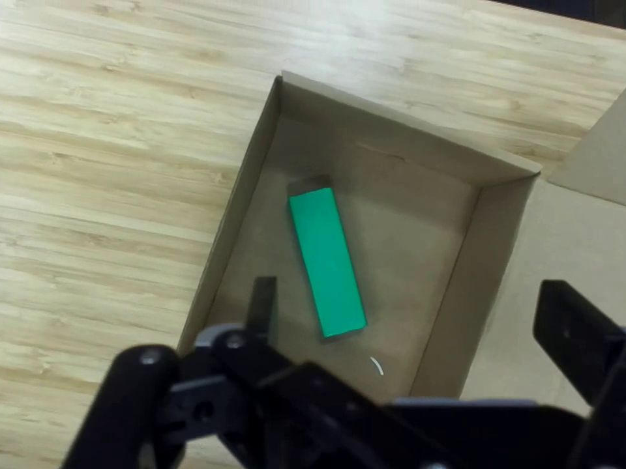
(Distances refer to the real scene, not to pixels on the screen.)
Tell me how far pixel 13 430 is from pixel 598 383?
33.3 cm

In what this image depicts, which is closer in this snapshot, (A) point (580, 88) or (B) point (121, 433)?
(B) point (121, 433)

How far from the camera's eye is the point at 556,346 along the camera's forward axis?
146mm

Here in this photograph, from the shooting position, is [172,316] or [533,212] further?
[172,316]

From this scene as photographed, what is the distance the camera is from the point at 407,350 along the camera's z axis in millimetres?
315

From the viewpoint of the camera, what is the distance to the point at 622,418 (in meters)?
0.083

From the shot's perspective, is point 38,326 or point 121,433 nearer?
point 121,433

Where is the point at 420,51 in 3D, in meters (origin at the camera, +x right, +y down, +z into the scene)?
(0.071, -0.121, 0.315)

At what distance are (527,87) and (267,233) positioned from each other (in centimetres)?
19.9

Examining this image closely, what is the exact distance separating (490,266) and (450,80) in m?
0.130

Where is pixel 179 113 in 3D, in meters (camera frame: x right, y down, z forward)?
(-0.085, -0.078, 0.307)

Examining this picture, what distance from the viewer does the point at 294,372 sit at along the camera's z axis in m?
0.096

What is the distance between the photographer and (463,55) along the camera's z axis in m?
0.317

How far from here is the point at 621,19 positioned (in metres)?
1.089

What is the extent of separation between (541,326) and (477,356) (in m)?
0.099

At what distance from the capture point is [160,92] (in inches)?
12.07

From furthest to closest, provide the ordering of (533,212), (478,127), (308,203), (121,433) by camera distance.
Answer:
1. (478,127)
2. (308,203)
3. (533,212)
4. (121,433)

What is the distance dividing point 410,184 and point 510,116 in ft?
0.269

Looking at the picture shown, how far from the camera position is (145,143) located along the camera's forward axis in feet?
1.004

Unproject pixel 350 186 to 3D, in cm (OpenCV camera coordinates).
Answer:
(2.4, -3.1, 31.2)

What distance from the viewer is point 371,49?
31.4cm

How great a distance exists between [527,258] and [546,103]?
132 millimetres

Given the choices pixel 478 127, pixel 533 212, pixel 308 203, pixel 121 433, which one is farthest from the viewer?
pixel 478 127
